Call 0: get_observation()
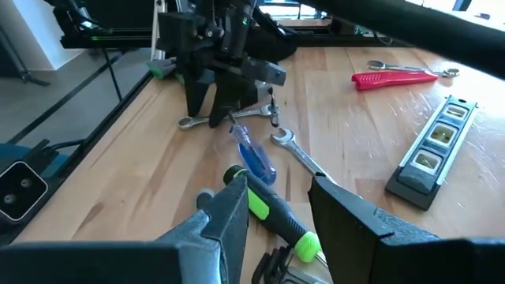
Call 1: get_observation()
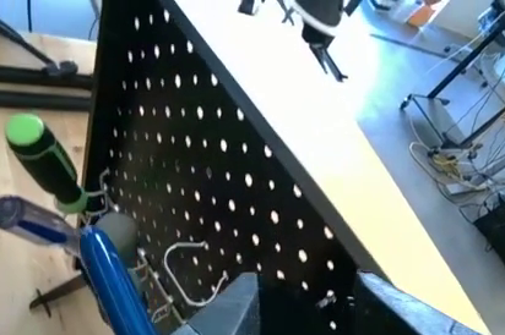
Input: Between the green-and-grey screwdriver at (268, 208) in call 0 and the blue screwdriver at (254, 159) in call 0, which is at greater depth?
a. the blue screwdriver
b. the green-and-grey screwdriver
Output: a.
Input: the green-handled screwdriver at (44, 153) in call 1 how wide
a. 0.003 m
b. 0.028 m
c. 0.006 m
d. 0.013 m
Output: b.
